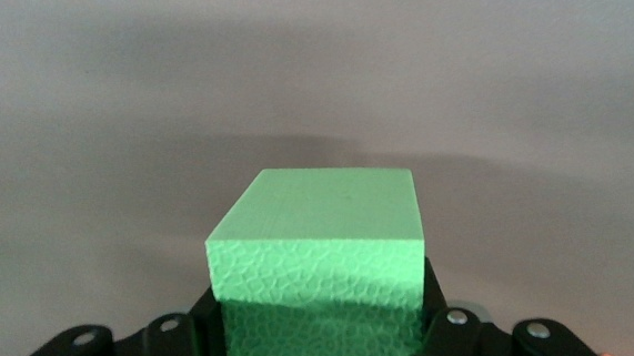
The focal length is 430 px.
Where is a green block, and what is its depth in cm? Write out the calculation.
Position in the image: (317, 253)
Edge pixels: (211, 275), (423, 275)
Size in the image = 423 - 211 = 212 px
Real size ≈ 6.0 cm
Distance from the camera = focal length · real size / size in the image = 430 · 6.0 / 212 = 12.2 cm
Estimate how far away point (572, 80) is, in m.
0.222
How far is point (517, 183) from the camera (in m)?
0.242
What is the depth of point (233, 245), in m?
0.120
